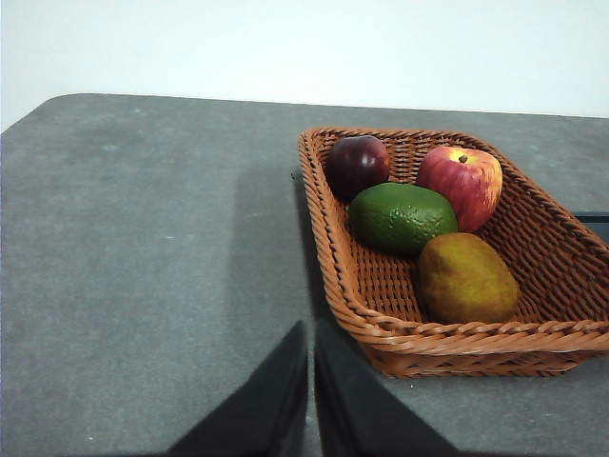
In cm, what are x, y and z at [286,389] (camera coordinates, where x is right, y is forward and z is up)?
(-0.5, 8.5, -3.1)

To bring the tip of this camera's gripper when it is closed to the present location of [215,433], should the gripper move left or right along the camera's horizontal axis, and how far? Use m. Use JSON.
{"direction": "left", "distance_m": 0.017}

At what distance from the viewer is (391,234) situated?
331 millimetres

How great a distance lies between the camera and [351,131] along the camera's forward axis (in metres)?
0.444

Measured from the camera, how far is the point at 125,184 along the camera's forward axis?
440 mm

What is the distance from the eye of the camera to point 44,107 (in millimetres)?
609

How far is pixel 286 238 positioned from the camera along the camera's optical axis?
38.1 centimetres

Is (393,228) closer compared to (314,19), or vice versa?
(393,228)

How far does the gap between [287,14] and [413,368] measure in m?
0.561

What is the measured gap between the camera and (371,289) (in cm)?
32.1

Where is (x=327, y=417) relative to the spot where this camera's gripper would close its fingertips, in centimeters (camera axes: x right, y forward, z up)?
(0.3, -2.4, -1.3)

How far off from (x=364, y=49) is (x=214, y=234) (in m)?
0.454

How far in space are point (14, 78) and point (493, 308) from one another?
71.7 cm

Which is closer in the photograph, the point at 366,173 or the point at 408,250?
the point at 408,250

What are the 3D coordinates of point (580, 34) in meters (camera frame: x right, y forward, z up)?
(0.442, 0.710, 0.320)

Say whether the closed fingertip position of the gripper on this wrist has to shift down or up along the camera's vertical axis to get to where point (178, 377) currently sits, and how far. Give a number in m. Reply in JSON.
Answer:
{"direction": "down", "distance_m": 0.056}

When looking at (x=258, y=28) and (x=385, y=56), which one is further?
(x=385, y=56)

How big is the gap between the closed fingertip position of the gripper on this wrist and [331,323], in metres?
0.178

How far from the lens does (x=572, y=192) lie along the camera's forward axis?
51.0 cm

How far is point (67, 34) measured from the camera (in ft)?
2.019

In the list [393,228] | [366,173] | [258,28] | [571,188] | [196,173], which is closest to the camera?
[393,228]

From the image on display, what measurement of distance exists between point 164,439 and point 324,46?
1.989 feet

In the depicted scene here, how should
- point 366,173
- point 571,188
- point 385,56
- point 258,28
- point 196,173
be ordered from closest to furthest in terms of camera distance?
point 366,173
point 196,173
point 571,188
point 258,28
point 385,56

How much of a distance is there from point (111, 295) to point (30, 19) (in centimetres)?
51.2

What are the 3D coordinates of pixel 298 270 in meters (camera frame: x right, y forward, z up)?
(-0.011, 0.344, -0.033)

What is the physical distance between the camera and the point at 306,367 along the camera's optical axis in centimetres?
10.9

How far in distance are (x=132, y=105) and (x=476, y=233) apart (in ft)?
1.717
